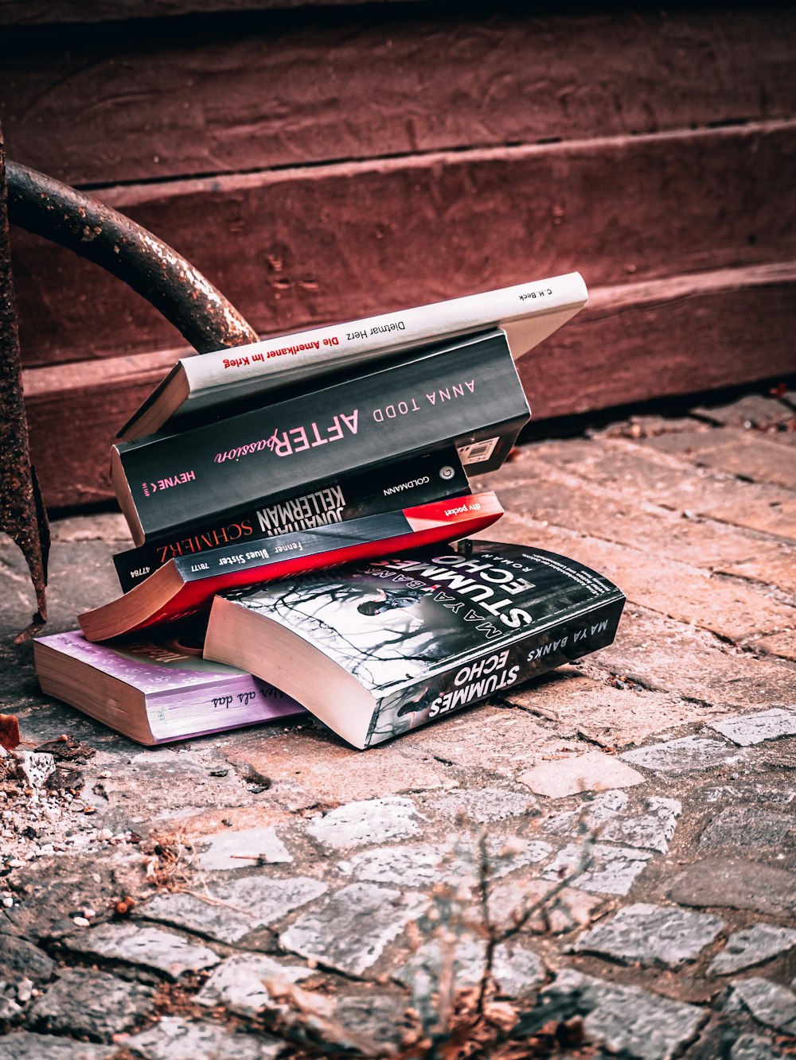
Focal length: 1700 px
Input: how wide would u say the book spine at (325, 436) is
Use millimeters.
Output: Just about 41 mm.
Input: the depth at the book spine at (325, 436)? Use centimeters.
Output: Approximately 80.6 cm.
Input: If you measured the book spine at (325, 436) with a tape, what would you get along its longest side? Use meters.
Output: Roughly 0.197 m at its longest.
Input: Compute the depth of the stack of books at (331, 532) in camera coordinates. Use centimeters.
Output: I'd say 81.1 cm.
